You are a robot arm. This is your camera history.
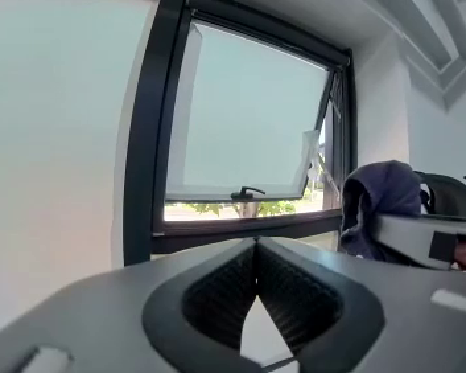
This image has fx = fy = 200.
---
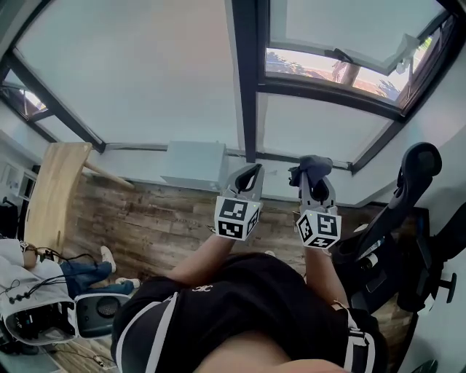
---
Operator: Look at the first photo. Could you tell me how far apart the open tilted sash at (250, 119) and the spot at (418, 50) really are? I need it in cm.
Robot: 122.6 cm
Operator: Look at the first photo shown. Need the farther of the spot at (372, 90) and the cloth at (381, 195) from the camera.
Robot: the spot at (372, 90)
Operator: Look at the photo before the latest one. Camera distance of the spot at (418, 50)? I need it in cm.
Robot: 74.8 cm
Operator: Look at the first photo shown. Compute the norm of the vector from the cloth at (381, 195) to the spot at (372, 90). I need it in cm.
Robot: 90.6 cm
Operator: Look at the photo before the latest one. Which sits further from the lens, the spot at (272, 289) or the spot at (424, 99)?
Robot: the spot at (424, 99)
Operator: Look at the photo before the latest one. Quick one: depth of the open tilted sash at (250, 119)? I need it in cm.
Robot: 89.0 cm
